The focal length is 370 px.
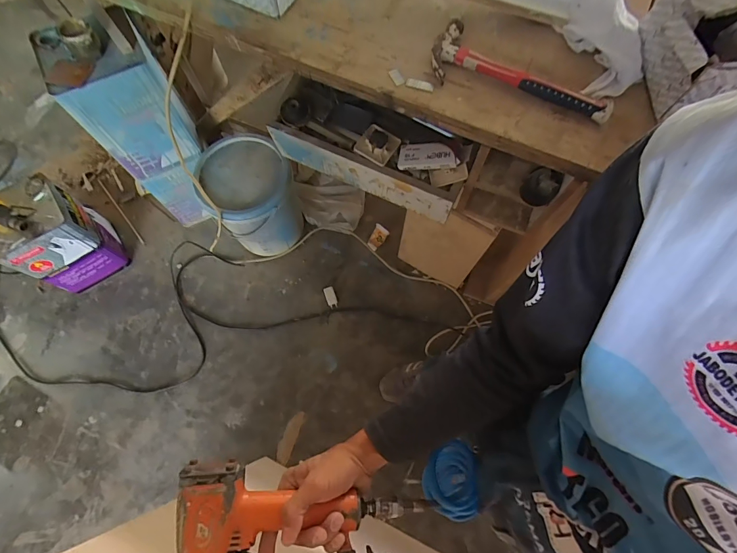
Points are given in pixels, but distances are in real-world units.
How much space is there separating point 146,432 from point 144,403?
0.093 metres

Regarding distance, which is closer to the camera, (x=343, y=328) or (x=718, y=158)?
(x=718, y=158)

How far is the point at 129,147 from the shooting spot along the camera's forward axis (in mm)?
1044

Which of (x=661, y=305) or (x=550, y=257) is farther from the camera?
(x=550, y=257)

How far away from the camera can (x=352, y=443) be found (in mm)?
444

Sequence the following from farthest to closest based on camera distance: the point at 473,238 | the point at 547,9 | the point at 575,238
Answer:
the point at 473,238, the point at 547,9, the point at 575,238

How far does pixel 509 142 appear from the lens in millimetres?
624

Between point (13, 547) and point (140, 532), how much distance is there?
3.326 ft

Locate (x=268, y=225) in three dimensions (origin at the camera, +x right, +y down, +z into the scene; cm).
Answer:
(-33.0, -16.8, 121.7)

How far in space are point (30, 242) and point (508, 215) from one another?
1382 millimetres

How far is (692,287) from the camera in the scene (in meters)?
0.214

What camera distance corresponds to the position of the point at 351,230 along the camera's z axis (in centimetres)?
144.5

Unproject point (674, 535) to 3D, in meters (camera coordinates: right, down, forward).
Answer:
(0.238, 0.201, 0.286)

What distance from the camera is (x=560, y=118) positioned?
2.082 feet

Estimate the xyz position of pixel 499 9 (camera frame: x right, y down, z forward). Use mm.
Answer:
(242, -493, 681)

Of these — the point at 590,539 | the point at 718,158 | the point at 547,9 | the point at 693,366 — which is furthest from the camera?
the point at 547,9

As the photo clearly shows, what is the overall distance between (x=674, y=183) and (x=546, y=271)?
127 millimetres

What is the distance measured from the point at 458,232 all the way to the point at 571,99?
18.80 inches

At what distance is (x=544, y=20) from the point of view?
2.260 feet

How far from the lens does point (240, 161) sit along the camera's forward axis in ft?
3.888

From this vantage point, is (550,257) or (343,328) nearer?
(550,257)

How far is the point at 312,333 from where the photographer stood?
1.329m

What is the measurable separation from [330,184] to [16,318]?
4.062 feet
